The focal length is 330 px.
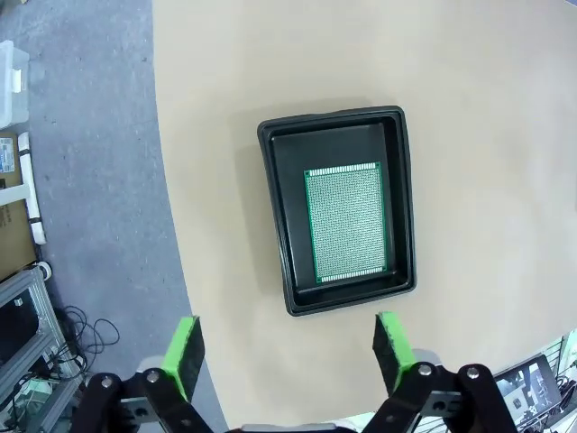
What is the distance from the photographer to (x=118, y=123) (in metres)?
1.070

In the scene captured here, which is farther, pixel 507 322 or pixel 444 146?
pixel 507 322

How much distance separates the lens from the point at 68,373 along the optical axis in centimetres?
111.2

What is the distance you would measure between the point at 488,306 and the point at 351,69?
35.0 centimetres

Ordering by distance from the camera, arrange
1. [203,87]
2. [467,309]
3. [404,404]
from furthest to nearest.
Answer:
[467,309], [203,87], [404,404]

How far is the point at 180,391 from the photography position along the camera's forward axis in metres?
0.100

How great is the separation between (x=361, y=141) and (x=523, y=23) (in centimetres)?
30.9

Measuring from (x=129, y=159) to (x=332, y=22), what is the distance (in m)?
1.046

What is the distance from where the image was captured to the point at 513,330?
395 mm

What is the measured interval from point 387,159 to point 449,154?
78 mm

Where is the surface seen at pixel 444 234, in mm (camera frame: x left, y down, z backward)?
(-180, 17, -345)

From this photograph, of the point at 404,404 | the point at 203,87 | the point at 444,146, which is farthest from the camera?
the point at 444,146

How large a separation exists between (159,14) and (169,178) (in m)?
0.171

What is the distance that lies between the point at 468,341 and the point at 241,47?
0.462 m

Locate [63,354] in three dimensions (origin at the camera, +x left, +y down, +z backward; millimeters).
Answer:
(996, 594, -1102)

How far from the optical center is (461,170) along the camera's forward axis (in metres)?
0.330

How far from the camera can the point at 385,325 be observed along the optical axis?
12.1 centimetres

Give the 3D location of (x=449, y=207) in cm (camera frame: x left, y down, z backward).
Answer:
(-18.2, -1.4, -33.8)

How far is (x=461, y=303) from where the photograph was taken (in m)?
0.370

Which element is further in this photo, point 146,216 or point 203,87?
point 146,216

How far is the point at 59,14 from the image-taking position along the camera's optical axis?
0.918 metres

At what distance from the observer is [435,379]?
0.091 m

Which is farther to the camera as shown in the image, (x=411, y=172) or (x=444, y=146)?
(x=444, y=146)
